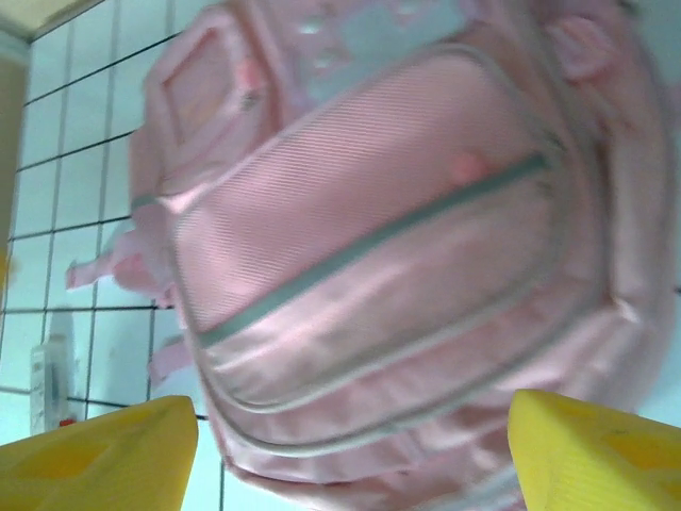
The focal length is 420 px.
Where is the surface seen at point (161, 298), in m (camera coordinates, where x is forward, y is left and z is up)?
(0.417, 0.178, -0.038)

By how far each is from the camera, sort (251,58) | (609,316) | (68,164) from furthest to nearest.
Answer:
(68,164)
(251,58)
(609,316)

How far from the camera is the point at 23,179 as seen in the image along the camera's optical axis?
0.585 m

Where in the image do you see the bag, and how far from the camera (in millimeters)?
[372, 235], 209 millimeters

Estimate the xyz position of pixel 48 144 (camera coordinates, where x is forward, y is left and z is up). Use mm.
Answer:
(565, 396, 157)

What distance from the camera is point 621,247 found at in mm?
184

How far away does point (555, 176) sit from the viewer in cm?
18.8

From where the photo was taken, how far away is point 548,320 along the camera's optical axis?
18.5 centimetres

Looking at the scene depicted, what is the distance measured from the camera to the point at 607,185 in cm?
19.3

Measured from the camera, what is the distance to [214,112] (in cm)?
31.9

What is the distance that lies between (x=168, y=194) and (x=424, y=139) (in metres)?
0.192

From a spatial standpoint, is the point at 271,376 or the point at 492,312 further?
the point at 271,376

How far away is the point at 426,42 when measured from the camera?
243 mm

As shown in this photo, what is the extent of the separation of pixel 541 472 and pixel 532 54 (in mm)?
215

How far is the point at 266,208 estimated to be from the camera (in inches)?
9.68

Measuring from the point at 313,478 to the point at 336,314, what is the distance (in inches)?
3.78

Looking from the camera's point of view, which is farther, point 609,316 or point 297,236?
point 297,236

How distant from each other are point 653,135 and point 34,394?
2.004 ft
